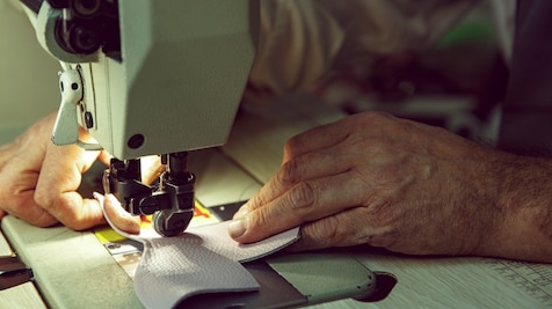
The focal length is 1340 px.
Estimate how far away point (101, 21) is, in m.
0.917
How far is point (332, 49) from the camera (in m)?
1.453
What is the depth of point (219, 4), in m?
0.912
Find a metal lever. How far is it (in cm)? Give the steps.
Location: (69, 108)
Edges: (63, 145), (72, 68)
Size in pixels = √((72 − 63)² + (145 − 68)²) = 78 px
Actual size ≈ 5.7 cm
Distance from the camera = focal length × actual size ÷ size in pixels = 1340 × 5.7 ÷ 78 = 97.9 cm
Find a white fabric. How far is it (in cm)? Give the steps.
Location: (196, 264)
Edges: (133, 278), (298, 236)
Size in pixels = √((298 − 133)² + (278 − 236)²) = 170 px
Actual size ≈ 12.8 cm
Distance from the camera = focal length × actual size ÷ size in pixels = 1340 × 12.8 ÷ 170 = 100.9 cm
